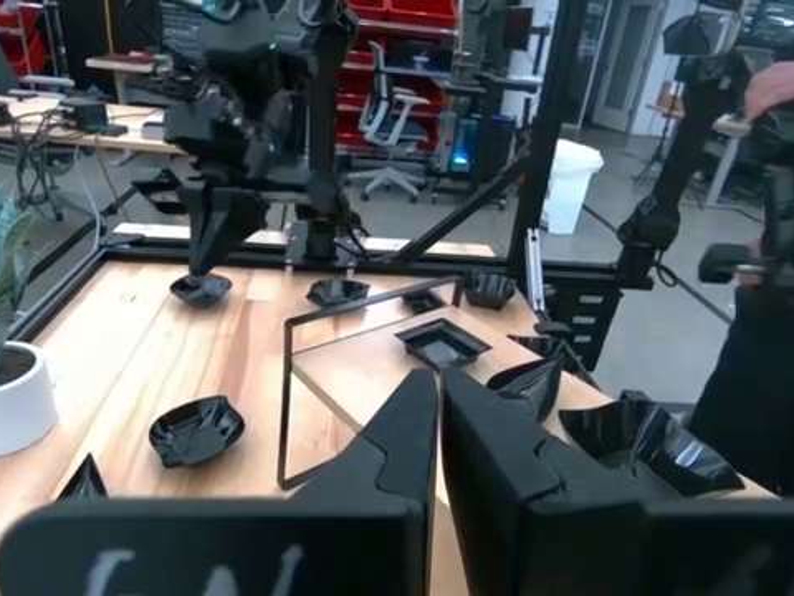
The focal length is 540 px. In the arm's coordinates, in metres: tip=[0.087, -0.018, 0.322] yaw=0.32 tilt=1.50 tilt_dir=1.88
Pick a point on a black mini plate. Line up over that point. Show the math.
Black mini plate: pixel (444, 346)
Going straight down, the gripper lands: below the image
Offset right in the image ≈ 0.053 m
Offset up in the image ≈ 0.324 m
Image right, in the arm's axes = (cos(yaw), sin(yaw)) = (cos(0.32), sin(0.32)) = (0.949, 0.315)
Image up, in the arm's axes = (-sin(yaw), cos(yaw)) = (-0.315, 0.949)
Move = offset right × image right + offset up × image up = 0.053 × (0.949, 0.315) + 0.324 × (-0.315, 0.949) = (-0.052, 0.324) m
Goal = tip + move = (0.087, -0.018) + (-0.052, 0.324) = (0.035, 0.306) m
Length of the move = √((-0.052)² + 0.324²) = 0.328 m
Lined up to begin with (within 0.02 m)? 0.328 ≥ 0.02, so no
